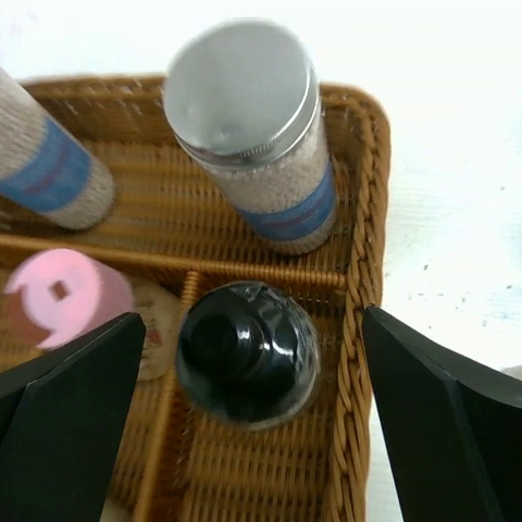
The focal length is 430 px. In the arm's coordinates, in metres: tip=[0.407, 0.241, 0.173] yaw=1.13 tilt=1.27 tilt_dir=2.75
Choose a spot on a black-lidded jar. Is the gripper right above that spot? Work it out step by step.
Black-lidded jar: pixel (248, 352)
Going straight down, the gripper lands at: (257, 327)
Offset right in the image ≈ -0.003 m
Offset up in the image ≈ -0.009 m
Image right, in the arm's axes = (cos(yaw), sin(yaw)) = (cos(1.13), sin(1.13)) = (0.427, 0.904)
Image up, in the arm's axes = (-sin(yaw), cos(yaw)) = (-0.904, 0.427)
Move = offset right × image right + offset up × image up = -0.003 × (0.427, 0.904) + (-0.009) × (-0.904, 0.427) = (0.007, -0.007) m
New position = tip + move = (0.407, 0.241) + (0.007, -0.007) = (0.414, 0.234) m
Distance to move = √(0.007² + (-0.007)²) = 0.010 m
Lined up (within 0.02 m)? 0.010 < 0.02, so yes
